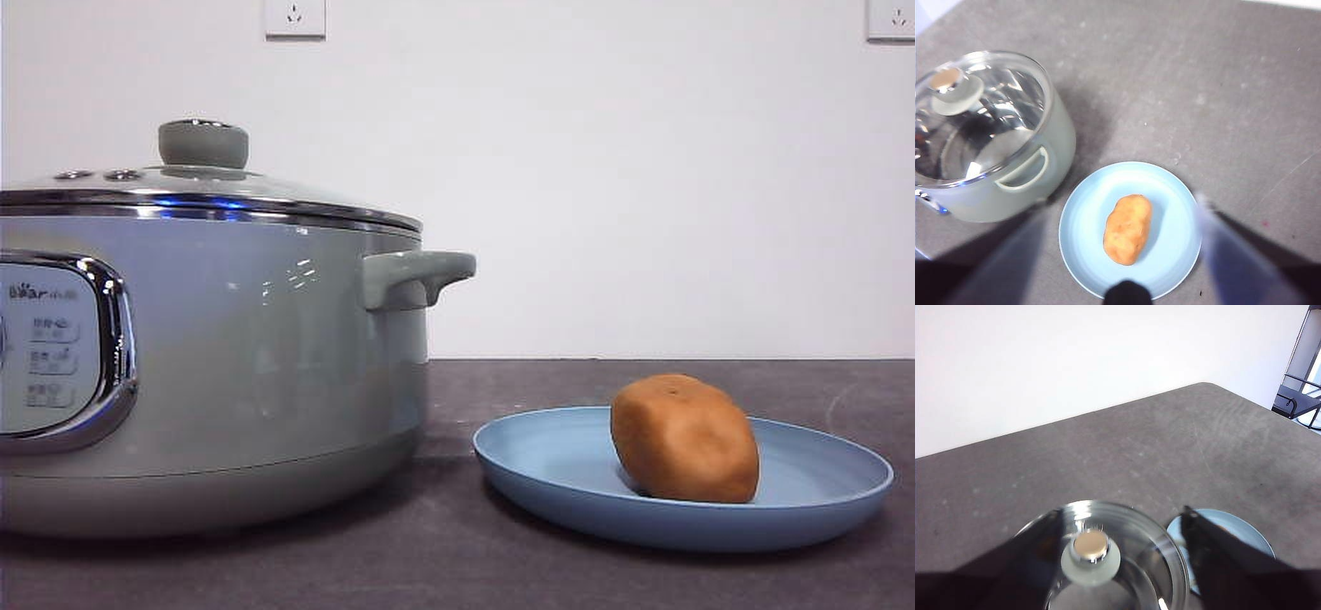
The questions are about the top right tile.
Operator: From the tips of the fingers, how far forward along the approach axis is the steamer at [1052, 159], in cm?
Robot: 25.3 centimeters or so.
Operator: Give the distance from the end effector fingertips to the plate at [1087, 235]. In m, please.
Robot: 0.305 meters from the fingertips.
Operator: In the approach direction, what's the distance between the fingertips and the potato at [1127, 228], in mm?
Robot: 187 millimeters.
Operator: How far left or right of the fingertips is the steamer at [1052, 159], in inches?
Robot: About 3.9 inches to the left, I think.
